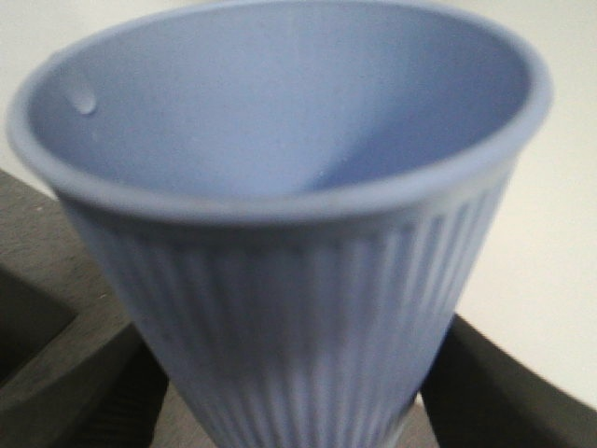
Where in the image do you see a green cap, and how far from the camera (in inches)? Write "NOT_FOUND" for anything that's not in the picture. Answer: NOT_FOUND
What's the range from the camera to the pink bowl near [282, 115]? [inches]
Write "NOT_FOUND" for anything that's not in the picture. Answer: NOT_FOUND
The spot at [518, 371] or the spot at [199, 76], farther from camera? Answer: spot at [199, 76]
